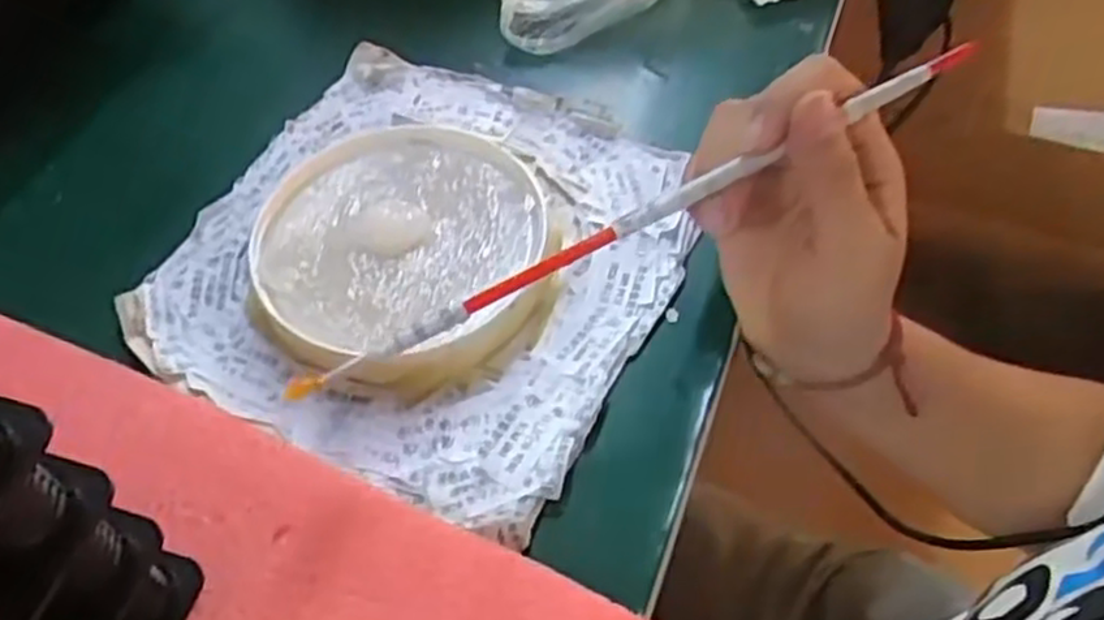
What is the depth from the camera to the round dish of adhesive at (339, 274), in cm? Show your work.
Edge pixels: (248, 250), (554, 250)
True size parallel to the image plane ~ 12.5 cm
Apparent size = 554 - 248 = 306 px
Focal length ~ 920 px
Distance from the camera = focal length * true size / apparent size = 920 * 12.5 / 306 = 37.6 cm
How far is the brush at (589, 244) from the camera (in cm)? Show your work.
Edge pixels: (284, 396), (976, 48)
True size parallel to the image plane ~ 25.2 cm
Apparent size = sqrt((976 - 284)**2 + (396 - 48)**2) = 775 px
Distance from the camera = focal length * true size / apparent size = 920 * 25.2 / 775 = 29.9 cm
